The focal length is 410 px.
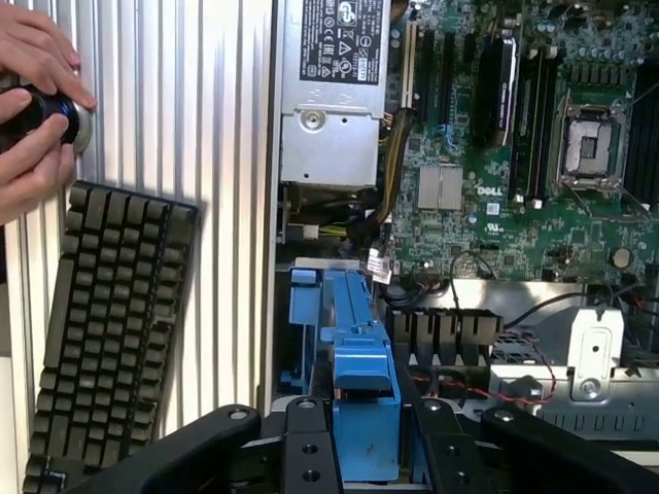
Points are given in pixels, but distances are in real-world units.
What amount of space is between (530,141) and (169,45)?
14.77 inches

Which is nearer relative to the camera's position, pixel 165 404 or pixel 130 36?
pixel 130 36

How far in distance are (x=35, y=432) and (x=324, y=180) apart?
1.377 ft

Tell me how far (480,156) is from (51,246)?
462mm

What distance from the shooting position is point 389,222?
1.199 feet

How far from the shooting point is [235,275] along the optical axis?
44.1 centimetres

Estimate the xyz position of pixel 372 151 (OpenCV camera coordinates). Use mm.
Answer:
(28, -65, 266)

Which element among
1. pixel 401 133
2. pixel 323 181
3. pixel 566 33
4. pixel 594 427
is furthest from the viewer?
pixel 566 33

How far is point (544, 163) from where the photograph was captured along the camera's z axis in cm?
41.4

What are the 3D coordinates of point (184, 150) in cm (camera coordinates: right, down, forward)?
(-15.2, -10.6, 42.5)

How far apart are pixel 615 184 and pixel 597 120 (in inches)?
2.72

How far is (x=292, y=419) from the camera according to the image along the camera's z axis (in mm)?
98

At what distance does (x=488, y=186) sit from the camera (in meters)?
0.421

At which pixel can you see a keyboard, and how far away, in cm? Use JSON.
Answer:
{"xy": [103, 330], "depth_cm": 40.9}

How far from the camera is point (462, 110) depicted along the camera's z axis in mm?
411

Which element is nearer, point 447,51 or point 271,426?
point 271,426

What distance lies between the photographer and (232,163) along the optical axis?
1.404ft

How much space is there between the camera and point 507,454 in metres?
0.095
